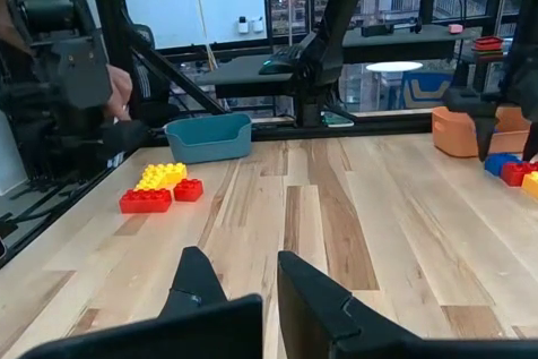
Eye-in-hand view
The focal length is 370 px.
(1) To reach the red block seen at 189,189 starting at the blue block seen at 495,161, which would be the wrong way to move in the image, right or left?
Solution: right
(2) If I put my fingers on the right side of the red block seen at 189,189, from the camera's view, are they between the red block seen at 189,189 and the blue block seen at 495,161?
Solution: yes
